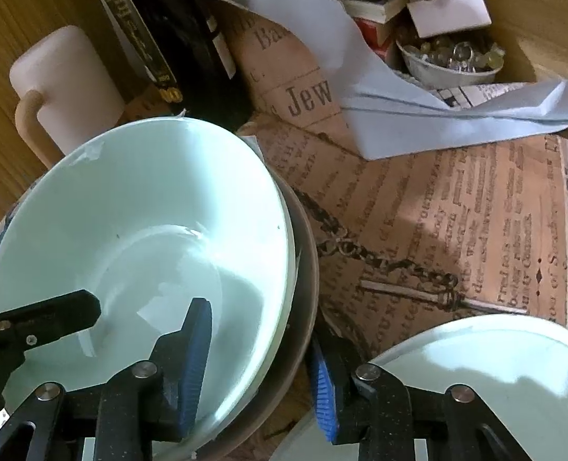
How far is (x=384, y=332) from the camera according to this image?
156 mm

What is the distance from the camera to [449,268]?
170 mm

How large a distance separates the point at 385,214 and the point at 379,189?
21 mm

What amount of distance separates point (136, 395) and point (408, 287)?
5.77 inches

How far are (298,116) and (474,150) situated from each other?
0.143 m

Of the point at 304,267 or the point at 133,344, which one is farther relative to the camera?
the point at 133,344

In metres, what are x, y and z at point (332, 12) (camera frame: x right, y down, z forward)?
(0.043, -0.172, 0.212)

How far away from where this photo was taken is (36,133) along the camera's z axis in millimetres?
184

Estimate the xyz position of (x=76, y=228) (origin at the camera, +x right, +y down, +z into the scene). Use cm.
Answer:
(-11.2, -0.1, 14.8)

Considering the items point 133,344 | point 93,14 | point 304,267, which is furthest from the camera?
point 93,14

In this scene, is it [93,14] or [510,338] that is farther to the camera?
[93,14]

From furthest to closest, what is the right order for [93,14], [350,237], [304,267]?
[93,14] > [350,237] > [304,267]

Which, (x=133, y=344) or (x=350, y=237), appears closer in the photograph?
(x=133, y=344)

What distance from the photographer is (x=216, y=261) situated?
0.148 metres

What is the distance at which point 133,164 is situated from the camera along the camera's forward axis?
0.146 metres

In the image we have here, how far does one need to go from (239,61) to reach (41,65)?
0.170m

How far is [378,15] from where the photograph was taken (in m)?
0.215

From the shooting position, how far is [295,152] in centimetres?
24.0

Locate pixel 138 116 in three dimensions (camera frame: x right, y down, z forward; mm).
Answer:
(-140, -112, 278)

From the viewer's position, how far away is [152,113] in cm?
28.9

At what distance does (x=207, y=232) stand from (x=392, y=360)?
102 mm

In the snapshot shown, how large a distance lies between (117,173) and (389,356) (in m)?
0.153

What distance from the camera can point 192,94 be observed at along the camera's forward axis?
9.44 inches
